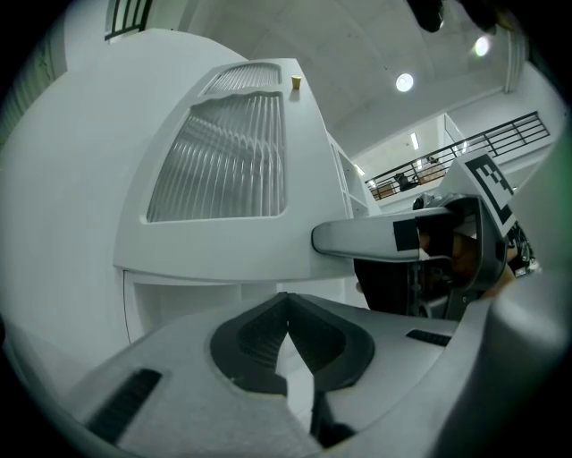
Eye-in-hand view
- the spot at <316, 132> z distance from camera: 16 centimeters
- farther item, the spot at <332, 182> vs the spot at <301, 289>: the spot at <301, 289>
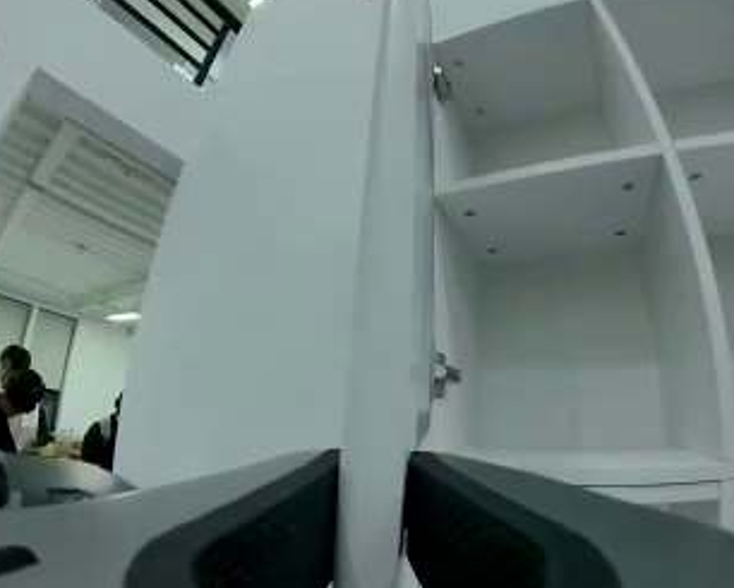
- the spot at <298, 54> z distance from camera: 131 centimeters
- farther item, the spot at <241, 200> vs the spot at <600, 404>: the spot at <241, 200>
